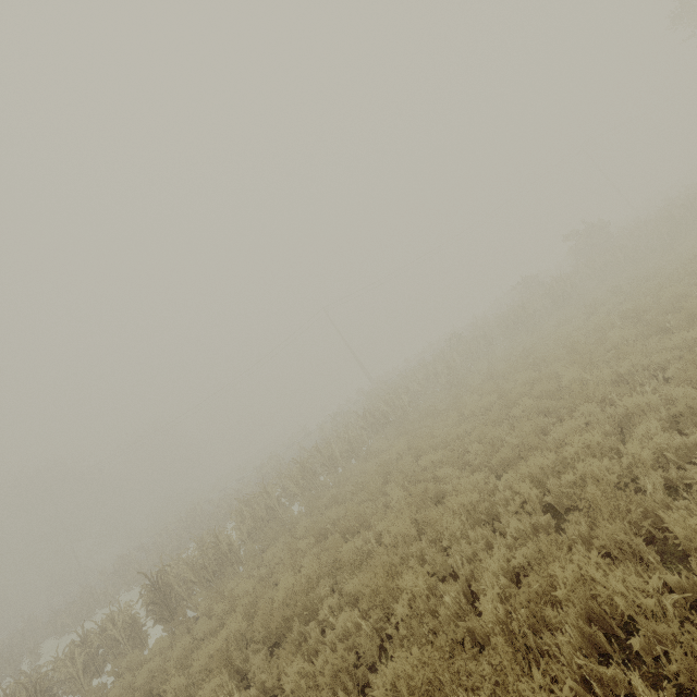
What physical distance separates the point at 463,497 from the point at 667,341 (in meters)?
5.35

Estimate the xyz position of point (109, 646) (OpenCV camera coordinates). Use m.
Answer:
(-7.51, 9.35, 10.95)

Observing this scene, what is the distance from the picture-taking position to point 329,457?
50.4 feet

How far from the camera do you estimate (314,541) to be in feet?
30.0

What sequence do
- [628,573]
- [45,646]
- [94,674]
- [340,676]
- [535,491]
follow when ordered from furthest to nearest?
[45,646] > [94,674] > [535,491] > [340,676] > [628,573]

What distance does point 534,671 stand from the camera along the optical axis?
9.06ft

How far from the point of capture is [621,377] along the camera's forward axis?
25.8ft

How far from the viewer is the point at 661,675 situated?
291 centimetres

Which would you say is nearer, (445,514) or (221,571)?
(445,514)

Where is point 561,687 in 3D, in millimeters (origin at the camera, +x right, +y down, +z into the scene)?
(1838, 2928, 3008)

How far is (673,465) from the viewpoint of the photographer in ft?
15.9

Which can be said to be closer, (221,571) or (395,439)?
(221,571)

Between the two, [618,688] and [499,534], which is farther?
[499,534]

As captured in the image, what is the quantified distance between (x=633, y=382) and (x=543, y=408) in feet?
5.92

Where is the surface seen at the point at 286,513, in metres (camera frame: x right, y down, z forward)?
(-2.26, 6.05, 12.78)

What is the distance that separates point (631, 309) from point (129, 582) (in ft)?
94.2

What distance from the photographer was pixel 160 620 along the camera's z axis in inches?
418

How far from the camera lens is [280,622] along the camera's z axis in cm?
635

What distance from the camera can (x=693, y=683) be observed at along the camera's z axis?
268cm

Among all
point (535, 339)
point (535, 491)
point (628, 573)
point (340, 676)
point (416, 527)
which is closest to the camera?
point (628, 573)
